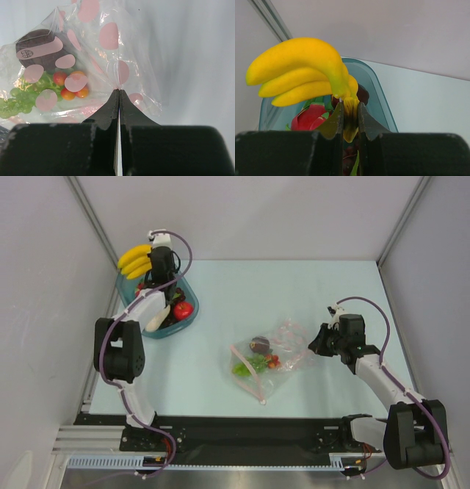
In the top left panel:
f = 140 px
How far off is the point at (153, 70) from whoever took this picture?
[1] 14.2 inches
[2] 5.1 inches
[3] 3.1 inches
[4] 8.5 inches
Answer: 4
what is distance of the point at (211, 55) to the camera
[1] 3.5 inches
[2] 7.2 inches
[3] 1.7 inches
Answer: 2
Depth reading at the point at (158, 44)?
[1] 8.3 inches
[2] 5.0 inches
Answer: 1
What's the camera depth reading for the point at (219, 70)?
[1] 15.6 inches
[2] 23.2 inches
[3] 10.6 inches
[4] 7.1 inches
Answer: 4
